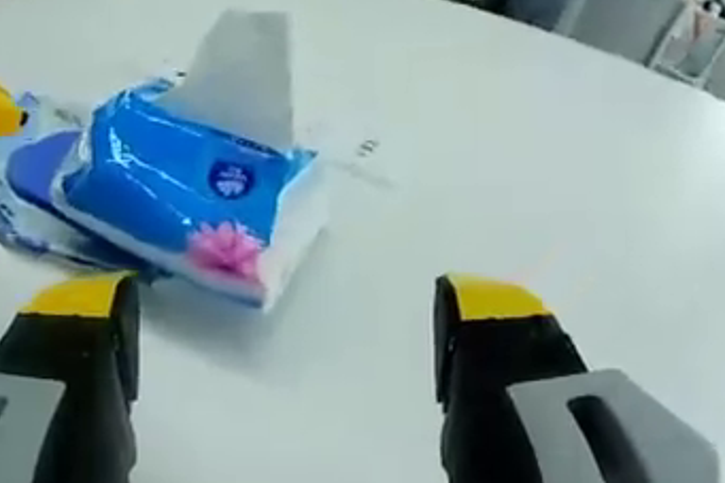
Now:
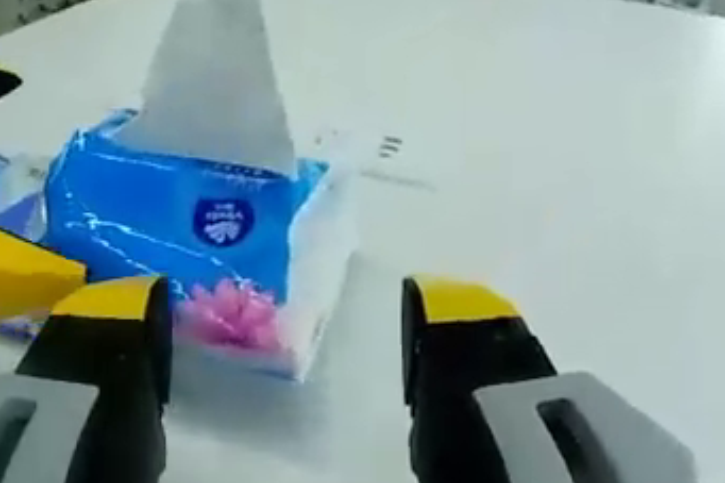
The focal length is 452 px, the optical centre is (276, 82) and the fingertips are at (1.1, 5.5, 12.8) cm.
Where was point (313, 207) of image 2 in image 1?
[299, 183]
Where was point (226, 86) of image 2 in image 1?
[252, 84]
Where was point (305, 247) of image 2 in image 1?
[287, 212]
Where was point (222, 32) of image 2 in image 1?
[255, 41]
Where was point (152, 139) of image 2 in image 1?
[186, 109]
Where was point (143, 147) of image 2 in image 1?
[178, 114]
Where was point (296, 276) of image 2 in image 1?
[278, 232]
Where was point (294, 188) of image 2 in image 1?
[288, 165]
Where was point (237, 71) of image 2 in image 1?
[262, 75]
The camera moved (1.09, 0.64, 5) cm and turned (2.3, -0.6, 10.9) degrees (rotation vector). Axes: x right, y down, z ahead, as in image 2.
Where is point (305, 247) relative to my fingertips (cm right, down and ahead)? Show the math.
Same point in image 1: (287, 212)
Lens distortion: too large to triangulate
Depth by eye ~ 14.7 cm
Right of the camera ~ 1.0 cm
Down from the camera ~ 5.7 cm
From the fingertips = (right, down, depth) - fingertips = (1.0, 5.7, 14.7) - (1.1, 5.5, 12.8) = (-0.1, 0.2, 1.9) cm
Between the fingers? no
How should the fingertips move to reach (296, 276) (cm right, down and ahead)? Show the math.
Same point in image 1: (278, 232)
Lens distortion: too large to triangulate
Depth by eye ~ 13.8 cm
Right of the camera ~ 0.7 cm
Down from the camera ~ 6.4 cm
From the fingertips = (right, down, depth) - fingertips = (0.7, 6.4, 13.8) - (1.1, 5.5, 12.8) = (-0.4, 0.9, 1.0) cm
Between the fingers? maybe
